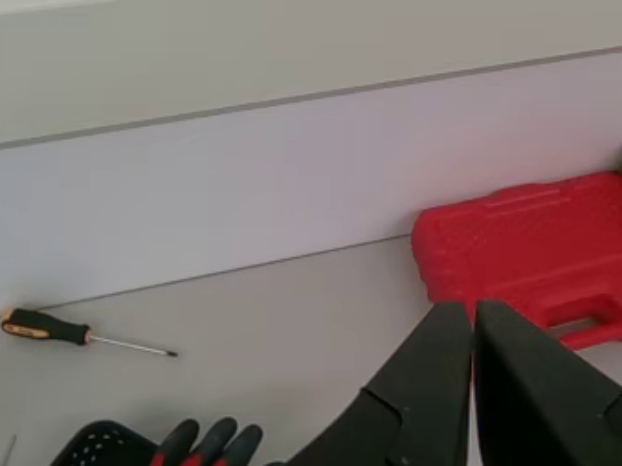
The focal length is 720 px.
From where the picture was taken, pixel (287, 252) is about 861 mm away.
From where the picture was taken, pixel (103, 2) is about 510 mm away.
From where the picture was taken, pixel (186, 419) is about 688 mm away.
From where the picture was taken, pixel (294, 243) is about 852 mm away.
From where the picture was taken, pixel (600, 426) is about 64 mm away.
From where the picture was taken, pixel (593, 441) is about 61 mm away.
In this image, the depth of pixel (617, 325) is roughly 719 mm.
